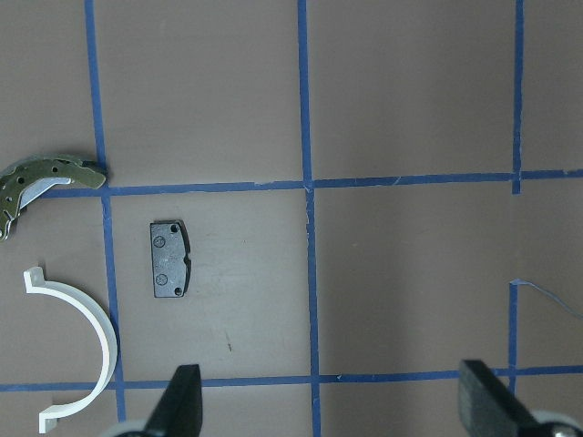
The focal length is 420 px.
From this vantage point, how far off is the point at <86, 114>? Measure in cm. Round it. Somewhere near 49 cm.
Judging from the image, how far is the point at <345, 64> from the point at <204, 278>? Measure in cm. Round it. I get 30 cm.
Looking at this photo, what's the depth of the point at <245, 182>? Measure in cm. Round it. Somewhere near 49 cm.
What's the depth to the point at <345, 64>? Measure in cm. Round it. Depth: 48 cm.
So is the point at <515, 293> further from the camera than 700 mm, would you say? No
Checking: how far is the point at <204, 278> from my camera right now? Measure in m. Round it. That's 0.51 m.
